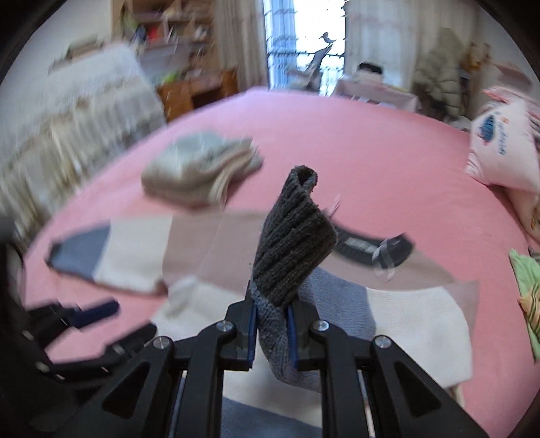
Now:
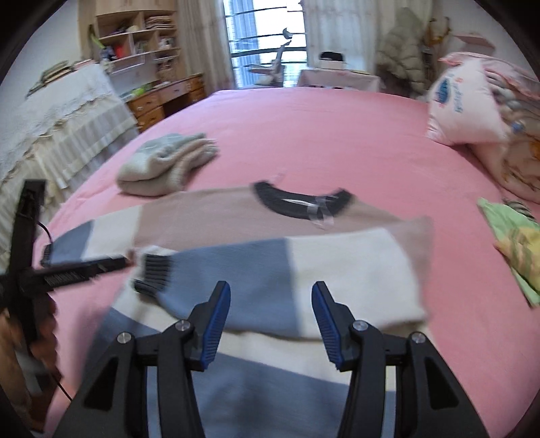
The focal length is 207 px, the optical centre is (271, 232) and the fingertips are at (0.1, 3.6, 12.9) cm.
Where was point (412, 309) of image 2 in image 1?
[466, 374]
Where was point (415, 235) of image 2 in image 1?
[471, 299]
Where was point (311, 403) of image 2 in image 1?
out of view
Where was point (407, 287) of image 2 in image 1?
[465, 354]
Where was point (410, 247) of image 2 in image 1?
[467, 312]
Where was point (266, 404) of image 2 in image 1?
out of view
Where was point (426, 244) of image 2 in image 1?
[475, 307]
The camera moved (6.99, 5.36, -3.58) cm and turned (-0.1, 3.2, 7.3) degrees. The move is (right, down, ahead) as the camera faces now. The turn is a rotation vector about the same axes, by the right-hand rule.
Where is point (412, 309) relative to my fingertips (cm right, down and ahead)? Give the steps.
Match in image 1: (466, 374)
Lens distortion: too large to triangulate
Depth ≈ 19.2 cm
Right of the camera ≈ 16.8 cm
Down from the camera ≈ 9.3 cm
From the fingertips = (right, down, depth) − fingertips = (16.8, 9.3, 19.2) − (0.1, 3.6, 12.9) = (16.7, 5.7, 6.3) cm
Between the fingers? no
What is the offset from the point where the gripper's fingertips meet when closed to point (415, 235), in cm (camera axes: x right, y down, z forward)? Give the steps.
Match in image 1: (471, 299)
Lens distortion: too large to triangulate
Depth ≈ 26.0 cm
Right of the camera ≈ 22.2 cm
Down from the camera ≈ 0.4 cm
From the fingertips = (right, down, depth) − fingertips = (22.2, 0.4, 26.0) − (0.1, 3.6, 12.9) = (22.1, -3.2, 13.1) cm
Between the fingers? no
